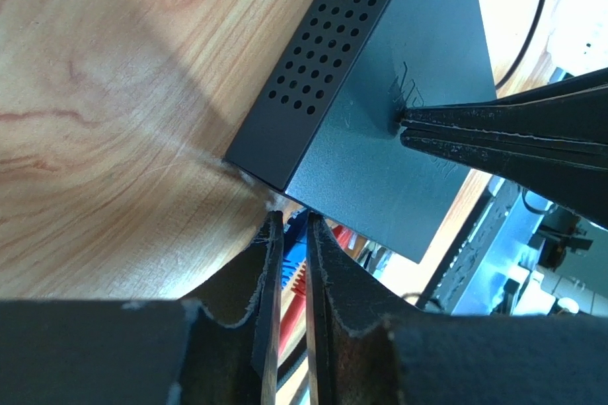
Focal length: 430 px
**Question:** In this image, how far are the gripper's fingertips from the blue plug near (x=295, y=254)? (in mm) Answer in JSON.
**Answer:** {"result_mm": 10}

